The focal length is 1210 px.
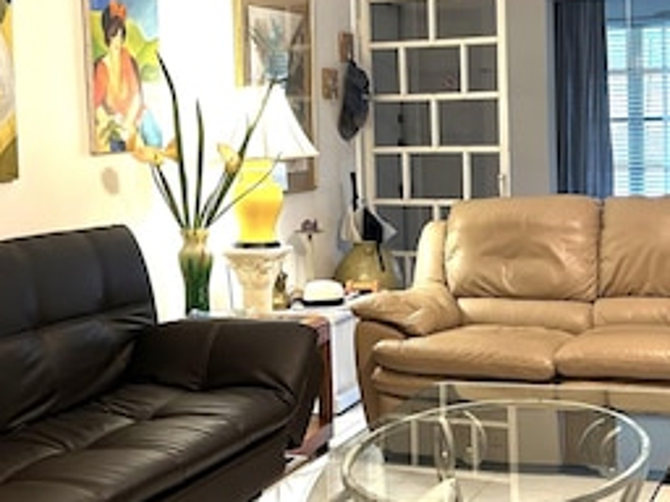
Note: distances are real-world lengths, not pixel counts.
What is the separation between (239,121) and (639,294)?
1.76m

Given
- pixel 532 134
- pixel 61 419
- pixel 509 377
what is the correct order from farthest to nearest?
pixel 532 134 → pixel 509 377 → pixel 61 419

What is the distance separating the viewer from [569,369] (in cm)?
417

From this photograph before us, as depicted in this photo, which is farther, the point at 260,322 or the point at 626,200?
the point at 626,200

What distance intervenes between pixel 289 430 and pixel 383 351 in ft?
2.37

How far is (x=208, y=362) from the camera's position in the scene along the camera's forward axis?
3896 mm

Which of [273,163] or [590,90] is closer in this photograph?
[273,163]

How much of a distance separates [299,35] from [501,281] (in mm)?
1658

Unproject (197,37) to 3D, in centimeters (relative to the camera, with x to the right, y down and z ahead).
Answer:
(-55, -87, 496)

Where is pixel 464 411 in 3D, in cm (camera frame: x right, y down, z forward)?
(38, 47, 351)

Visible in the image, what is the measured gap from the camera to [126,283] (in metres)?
4.05

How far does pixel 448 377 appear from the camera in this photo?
436cm

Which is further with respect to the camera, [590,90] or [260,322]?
[590,90]

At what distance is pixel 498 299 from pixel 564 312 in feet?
1.04

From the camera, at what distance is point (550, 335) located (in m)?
4.48

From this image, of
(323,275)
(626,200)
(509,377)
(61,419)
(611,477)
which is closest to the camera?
(611,477)

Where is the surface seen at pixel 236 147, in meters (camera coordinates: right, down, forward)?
(-0.39, -0.42, 4.96)

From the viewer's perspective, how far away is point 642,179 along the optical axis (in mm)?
7870

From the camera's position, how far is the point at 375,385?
14.9 feet

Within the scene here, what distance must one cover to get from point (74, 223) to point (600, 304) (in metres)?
2.02

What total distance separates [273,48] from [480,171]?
1.30 meters

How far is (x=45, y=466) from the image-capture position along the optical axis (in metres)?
3.05

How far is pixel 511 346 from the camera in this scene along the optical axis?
4318 millimetres
